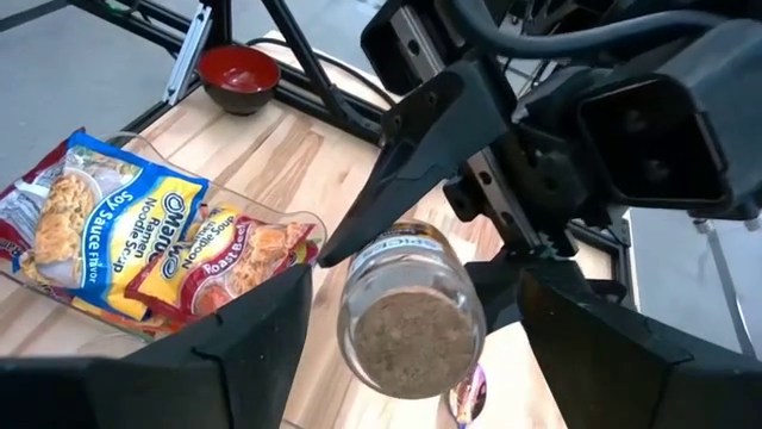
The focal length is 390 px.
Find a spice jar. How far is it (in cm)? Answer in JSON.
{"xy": [411, 315], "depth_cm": 9.4}
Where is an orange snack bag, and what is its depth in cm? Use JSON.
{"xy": [242, 249], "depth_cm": 34.3}
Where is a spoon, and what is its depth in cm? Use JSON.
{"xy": [467, 400], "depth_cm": 43.6}
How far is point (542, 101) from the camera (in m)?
0.148
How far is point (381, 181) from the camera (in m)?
0.140
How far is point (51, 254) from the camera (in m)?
0.299
